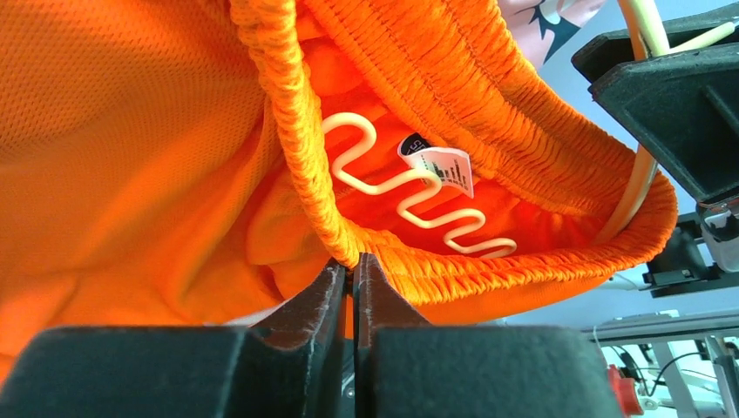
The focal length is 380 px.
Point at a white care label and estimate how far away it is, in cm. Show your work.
Pixel: (444, 161)
Edge pixels: (399, 144), (472, 176)
Apparent span = sqrt((472 - 399)^2 + (176 - 144)^2) = 80 px
Physical span: about 3.7 cm
Distance = focal length * physical span / apparent span = 380 * 3.7 / 80 = 17.6 cm
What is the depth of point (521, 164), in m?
0.175
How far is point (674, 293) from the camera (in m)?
0.447
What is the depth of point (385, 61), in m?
0.132
